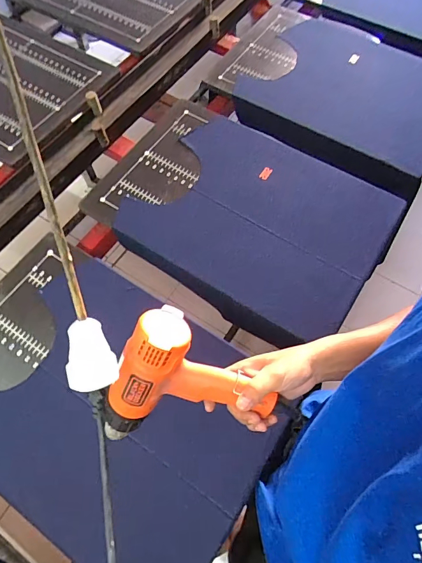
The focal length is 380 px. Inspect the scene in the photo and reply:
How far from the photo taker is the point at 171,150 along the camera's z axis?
0.89 m

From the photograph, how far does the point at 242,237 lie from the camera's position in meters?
0.82

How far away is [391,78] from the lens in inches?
41.20

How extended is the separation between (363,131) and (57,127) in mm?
815

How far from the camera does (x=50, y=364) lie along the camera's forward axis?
674mm

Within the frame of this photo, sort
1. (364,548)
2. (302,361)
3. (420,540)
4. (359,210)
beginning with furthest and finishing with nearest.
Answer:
(359,210)
(302,361)
(364,548)
(420,540)

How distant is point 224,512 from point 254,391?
0.906 feet

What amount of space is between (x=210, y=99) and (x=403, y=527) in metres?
0.97

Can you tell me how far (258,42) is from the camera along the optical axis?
3.467 feet

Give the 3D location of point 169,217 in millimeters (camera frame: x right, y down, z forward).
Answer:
(-90, -139, 825)

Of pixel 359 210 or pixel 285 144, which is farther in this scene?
pixel 285 144

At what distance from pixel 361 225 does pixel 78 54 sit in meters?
0.90

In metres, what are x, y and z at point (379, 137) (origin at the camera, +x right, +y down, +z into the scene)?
(0.468, -0.399, 1.047)

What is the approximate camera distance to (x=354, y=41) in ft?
3.47

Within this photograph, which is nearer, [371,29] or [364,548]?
[364,548]

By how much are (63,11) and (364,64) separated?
928 millimetres

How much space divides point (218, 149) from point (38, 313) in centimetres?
54.6

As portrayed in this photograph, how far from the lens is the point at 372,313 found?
1.74 meters

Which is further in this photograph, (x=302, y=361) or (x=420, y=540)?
(x=302, y=361)

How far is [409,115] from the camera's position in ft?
3.43

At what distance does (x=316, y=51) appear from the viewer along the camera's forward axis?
1043 millimetres

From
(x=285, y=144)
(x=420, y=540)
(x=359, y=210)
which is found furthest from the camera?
(x=285, y=144)

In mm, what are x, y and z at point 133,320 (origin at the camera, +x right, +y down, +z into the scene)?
(-154, 77, 751)
